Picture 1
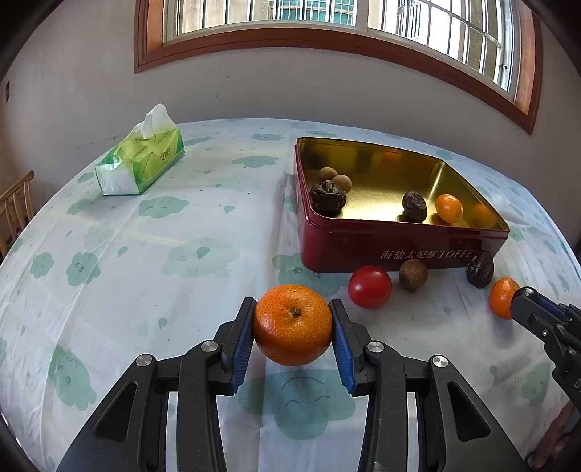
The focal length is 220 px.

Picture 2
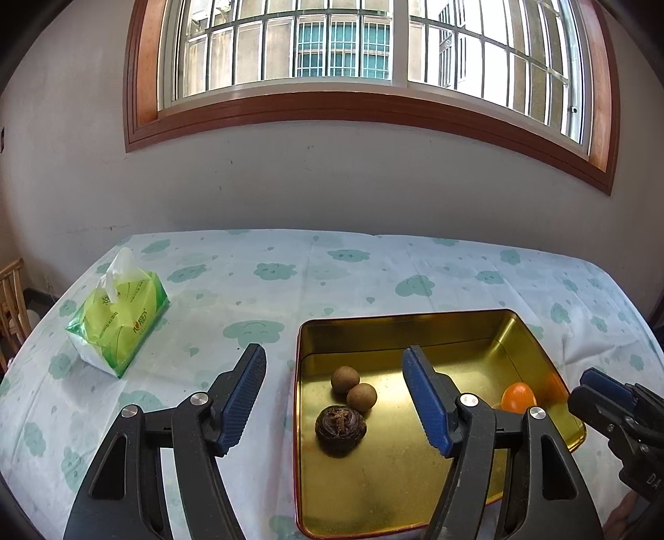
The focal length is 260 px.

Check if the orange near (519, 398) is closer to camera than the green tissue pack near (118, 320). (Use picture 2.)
yes

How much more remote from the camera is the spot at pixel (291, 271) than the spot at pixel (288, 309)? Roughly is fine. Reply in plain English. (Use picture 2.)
The spot at pixel (291, 271) sits 68 mm further back.

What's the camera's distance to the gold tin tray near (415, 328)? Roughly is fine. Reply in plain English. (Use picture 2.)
Somewhere near 241 mm.

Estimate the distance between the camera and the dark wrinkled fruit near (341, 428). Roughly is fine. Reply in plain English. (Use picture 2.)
The dark wrinkled fruit near (341, 428) sits about 162 mm away.

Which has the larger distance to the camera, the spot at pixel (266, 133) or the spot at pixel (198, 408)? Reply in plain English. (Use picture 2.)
I'd go with the spot at pixel (266, 133).

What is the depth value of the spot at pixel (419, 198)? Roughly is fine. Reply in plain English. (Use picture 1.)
Depth: 225 mm.

